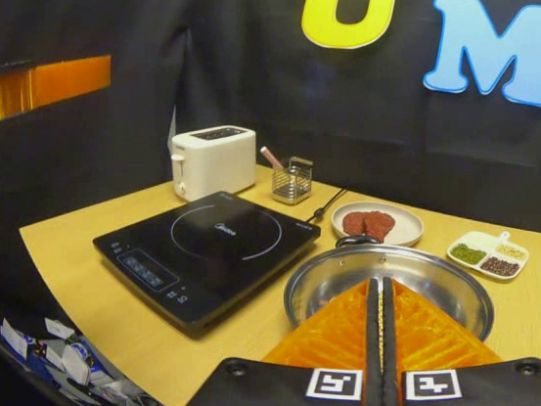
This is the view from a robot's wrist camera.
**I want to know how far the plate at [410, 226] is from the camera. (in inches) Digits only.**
25.8

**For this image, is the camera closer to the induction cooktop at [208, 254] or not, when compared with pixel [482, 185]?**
Yes

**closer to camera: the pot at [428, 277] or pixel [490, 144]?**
pot at [428, 277]

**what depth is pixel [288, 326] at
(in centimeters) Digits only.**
40.9

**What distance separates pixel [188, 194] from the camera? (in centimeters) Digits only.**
72.7

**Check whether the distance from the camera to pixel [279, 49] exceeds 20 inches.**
Yes

